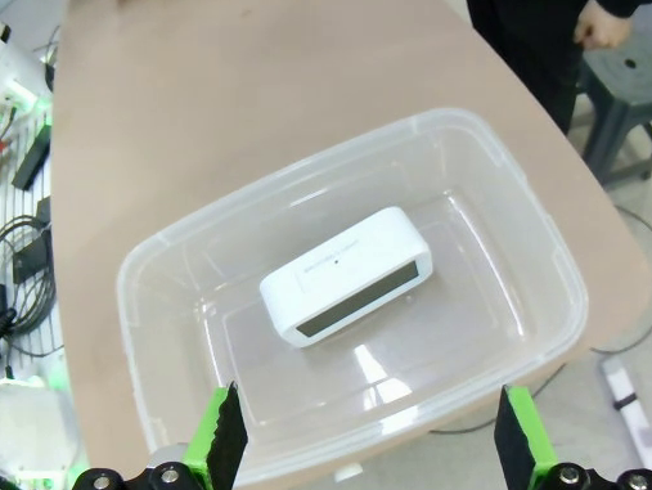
Prompt: depth of the bare clock near (345, 275)
Use millimeters.
Response: 351 millimetres

Prompt: Checking: how far is the bin near (163, 278) from my camera right now, in millimeters?
Response: 403 millimetres

Prompt: what depth is the spot at pixel (449, 437) at
Use millimeters.
Response: 1151 millimetres

Prompt: Does the spot at pixel (355, 149) or the spot at pixel (14, 364) sit farther from the camera?
Response: The spot at pixel (14, 364)

